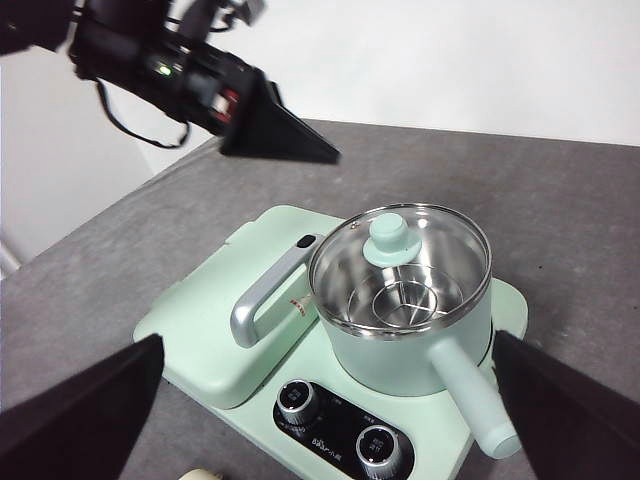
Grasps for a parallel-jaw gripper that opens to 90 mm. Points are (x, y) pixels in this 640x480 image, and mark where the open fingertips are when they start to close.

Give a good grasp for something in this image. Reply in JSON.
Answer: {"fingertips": [[293, 375], [317, 432]]}

